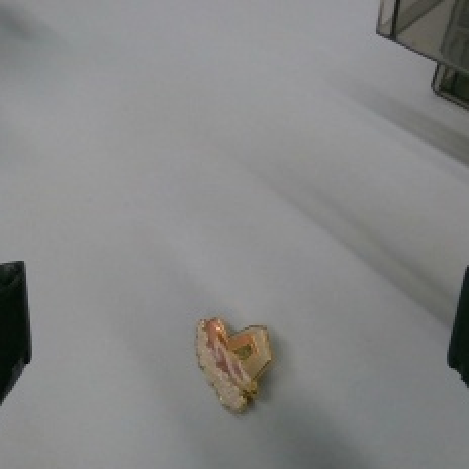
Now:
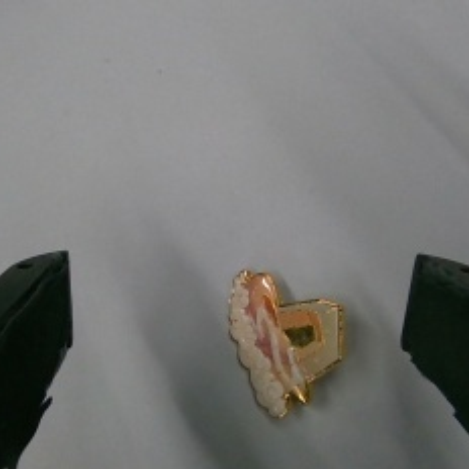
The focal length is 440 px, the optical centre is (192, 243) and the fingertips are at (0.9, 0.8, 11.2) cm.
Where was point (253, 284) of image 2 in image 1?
[209, 327]
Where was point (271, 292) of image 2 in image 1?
[222, 329]
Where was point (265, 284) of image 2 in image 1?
[217, 325]
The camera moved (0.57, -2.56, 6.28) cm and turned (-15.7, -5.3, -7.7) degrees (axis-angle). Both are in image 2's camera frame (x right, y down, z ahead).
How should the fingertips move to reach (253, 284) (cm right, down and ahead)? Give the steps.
Match in image 1: (209, 327)
Lens distortion: small
Without the rotation = (209, 327) rotated by (15.7, 5.3, 7.7) degrees = (246, 210)
Shift in y = 210 - 284 = -74 px
Pixels from centre = 210 - 243 = -33 px
Depth = (focal length * move down - pixels from centre * move ahead) / shift = (440 * (-2.56) - (-33) * 6.28) / (-74) = (-1126.4 - (-207.24)) / (-74) = -919.16 / (-74) = 12.4 cm
Right of the camera = (x - centre x) * depth / focal length = (253 - 192) * 12.4 / 440 = 1.7 cm
Down from the camera = (y - centre y) * depth / focal length = (284 - 243) * 12.4 / 440 = 1.2 cm
From the fingertips = (right, down, depth) - fingertips = (1.7, 1.2, 12.4) - (0.9, 0.8, 11.2) = (0.8, 0.4, 1.2) cm
Is that point where the fingertips would close? maybe
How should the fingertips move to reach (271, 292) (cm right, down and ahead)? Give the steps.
Match in image 1: (222, 329)
Lens distortion: small
Without the rotation = (222, 329) rotated by (15.7, 5.3, 7.7) degrees = (259, 214)
Shift in y = 214 - 292 = -78 px
Pixels from centre = 214 - 243 = -29 px
Depth = (focal length * move down - pixels from centre * move ahead) / shift = (440 * (-2.56) - (-29) * 6.28) / (-78) = (-1126.4 - (-182.12)) / (-78) = -944.28 / (-78) = 12.1 cm
Right of the camera = (x - centre x) * depth / focal length = (271 - 192) * 12.1 / 440 = 2.2 cm
Down from the camera = (y - centre y) * depth / focal length = (292 - 243) * 12.1 / 440 = 1.3 cm
From the fingertips = (right, down, depth) - fingertips = (2.2, 1.3, 12.1) - (0.9, 0.8, 11.2) = (1.3, 0.5, 0.9) cm
Is that point where the fingertips would close? maybe
